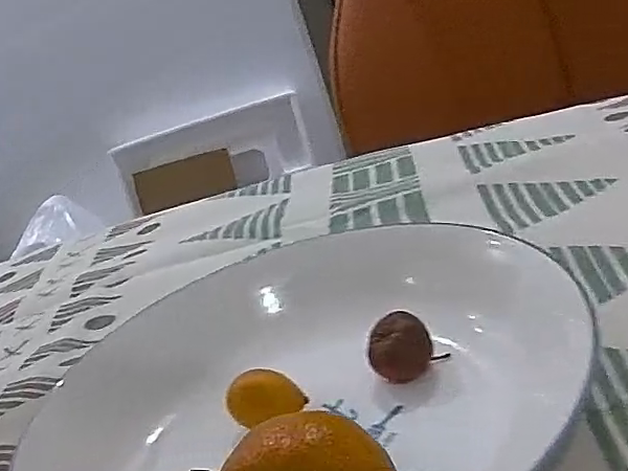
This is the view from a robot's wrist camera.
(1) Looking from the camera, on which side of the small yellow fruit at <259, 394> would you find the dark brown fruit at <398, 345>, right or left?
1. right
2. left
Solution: 1
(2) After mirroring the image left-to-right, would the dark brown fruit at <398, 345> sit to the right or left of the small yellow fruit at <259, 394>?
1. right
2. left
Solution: 2
